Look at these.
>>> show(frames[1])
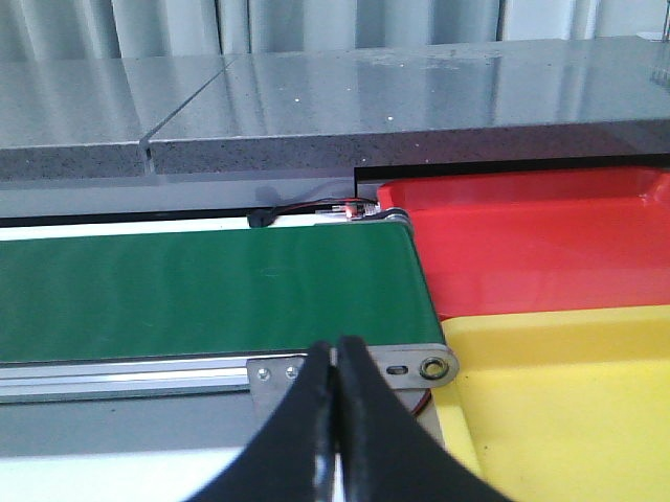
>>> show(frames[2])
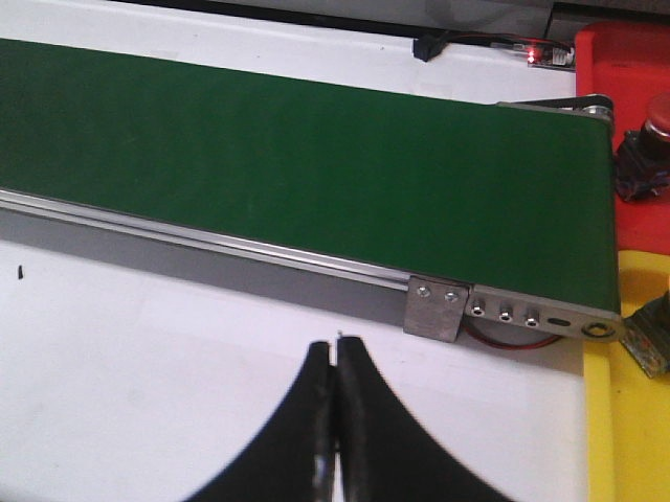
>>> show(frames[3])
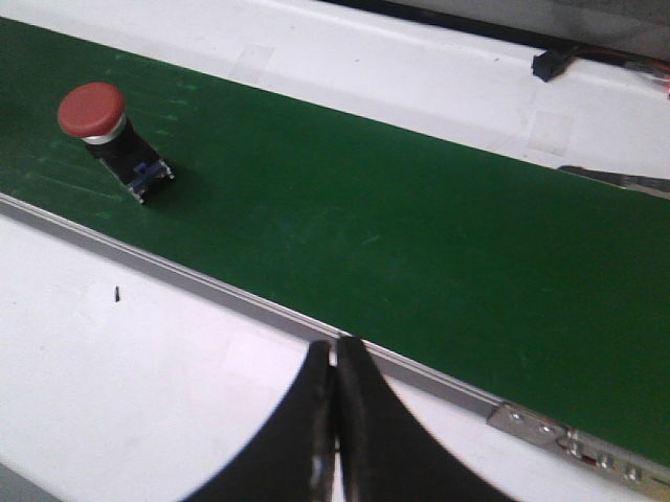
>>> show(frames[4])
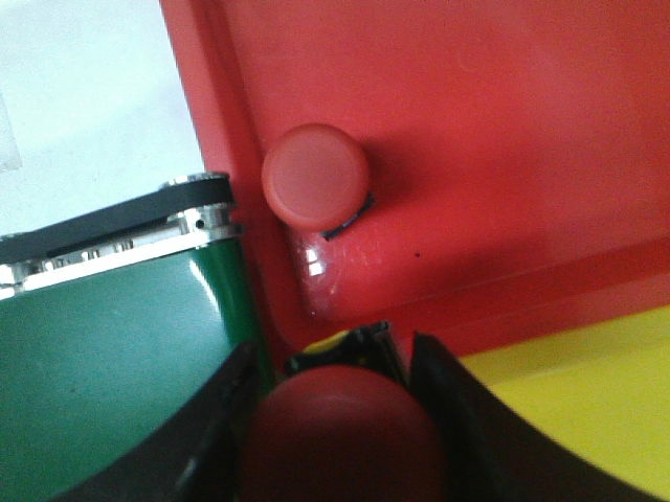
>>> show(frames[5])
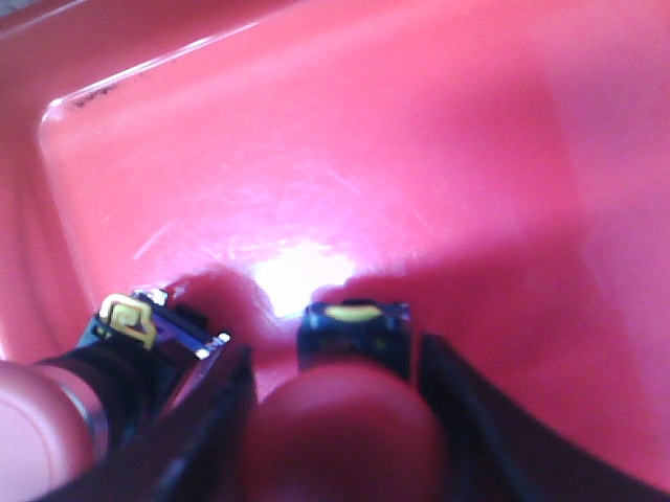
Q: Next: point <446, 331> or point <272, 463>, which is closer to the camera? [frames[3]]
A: point <272, 463>
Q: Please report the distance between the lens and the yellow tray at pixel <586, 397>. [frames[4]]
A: about 0.249 metres
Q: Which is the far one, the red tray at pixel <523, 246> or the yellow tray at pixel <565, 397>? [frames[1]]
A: the red tray
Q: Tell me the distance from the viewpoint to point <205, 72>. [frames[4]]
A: about 0.230 metres
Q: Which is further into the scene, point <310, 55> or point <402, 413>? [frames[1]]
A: point <310, 55>
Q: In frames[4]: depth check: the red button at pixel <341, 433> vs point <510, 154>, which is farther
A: point <510, 154>
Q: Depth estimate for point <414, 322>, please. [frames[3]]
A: about 0.295 metres
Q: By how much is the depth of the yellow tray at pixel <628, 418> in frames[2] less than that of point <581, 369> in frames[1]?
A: 0.048 metres
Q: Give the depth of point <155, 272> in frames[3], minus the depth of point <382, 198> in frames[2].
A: 0.086 metres
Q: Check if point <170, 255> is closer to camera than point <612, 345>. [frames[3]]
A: no
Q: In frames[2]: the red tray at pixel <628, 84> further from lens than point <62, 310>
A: yes
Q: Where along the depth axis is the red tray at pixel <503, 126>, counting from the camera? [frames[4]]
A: about 0.254 metres
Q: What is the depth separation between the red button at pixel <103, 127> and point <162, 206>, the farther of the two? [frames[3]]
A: about 0.056 metres
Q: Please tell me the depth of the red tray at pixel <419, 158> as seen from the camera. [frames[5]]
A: about 0.165 metres
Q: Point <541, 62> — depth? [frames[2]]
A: about 0.494 metres
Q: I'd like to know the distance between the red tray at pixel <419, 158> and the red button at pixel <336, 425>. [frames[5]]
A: about 0.103 metres
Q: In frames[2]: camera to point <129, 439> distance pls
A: about 0.312 metres
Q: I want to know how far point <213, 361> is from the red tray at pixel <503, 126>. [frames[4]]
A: about 0.175 metres
